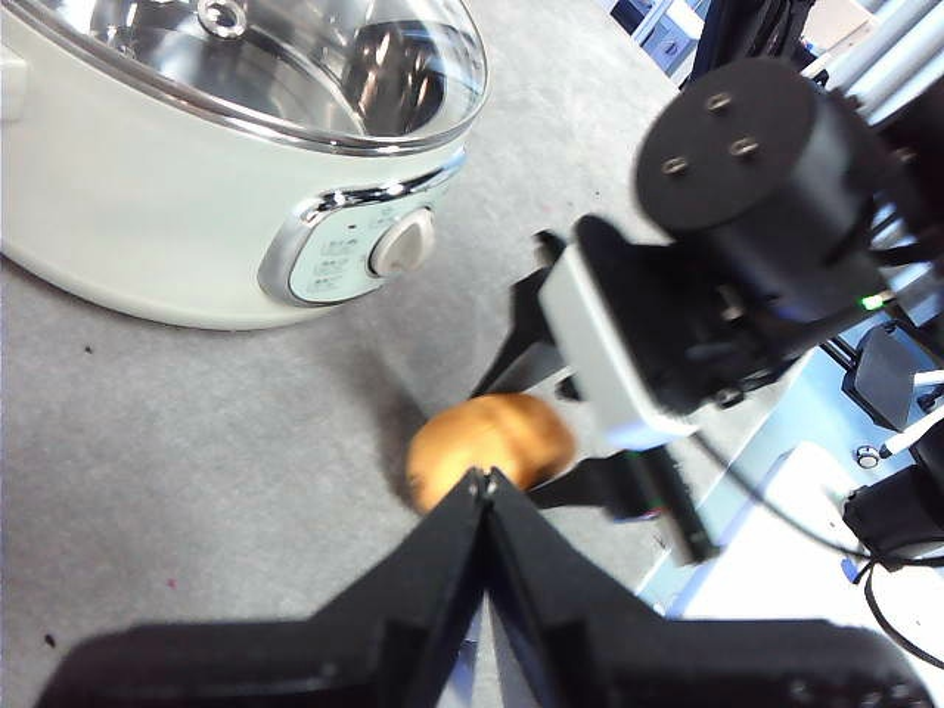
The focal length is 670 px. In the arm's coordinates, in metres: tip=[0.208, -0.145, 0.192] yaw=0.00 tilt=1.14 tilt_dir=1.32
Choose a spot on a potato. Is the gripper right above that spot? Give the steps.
Potato: at (494, 440)
Going straight down, the gripper lands: below the picture
Error right in the picture ~ 0.072 m
Error up in the picture ~ 0.109 m
Picture right, in the arm's axes = (cos(yaw), sin(yaw)) = (cos(0.00), sin(0.00)) = (1.000, 0.000)
Picture up, in the arm's axes = (-sin(yaw), cos(yaw)) = (0.000, 1.000)
Move = error right * picture right + error up * picture up = 0.072 * (1.000, 0.000) + 0.109 * (0.000, 1.000) = (0.072, 0.109) m
New position = tip + move = (0.208, -0.145) + (0.072, 0.109) = (0.280, -0.036) m
Length of the move = sqrt(0.072**2 + 0.109**2) = 0.131 m
Lined up (within 0.02 m)? 0.131 >= 0.02, so no
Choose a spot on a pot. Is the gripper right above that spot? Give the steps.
Pot: at (149, 251)
Going straight down, the gripper lands: below the picture
Error right in the picture ~ -0.090 m
Error up in the picture ~ 0.141 m
Picture right, in the arm's axes = (cos(yaw), sin(yaw)) = (cos(0.00), sin(0.00)) = (1.000, 0.000)
Picture up, in the arm's axes = (-sin(yaw), cos(yaw)) = (0.000, 1.000)
Move = error right * picture right + error up * picture up = -0.090 * (1.000, 0.000) + 0.141 * (0.000, 1.000) = (-0.090, 0.141) m
New position = tip + move = (0.208, -0.145) + (-0.090, 0.141) = (0.118, -0.004) m
Length of the move = sqrt((-0.090)**2 + 0.141**2) = 0.167 m
Lined up (within 0.02 m)? 0.167 >= 0.02, so no
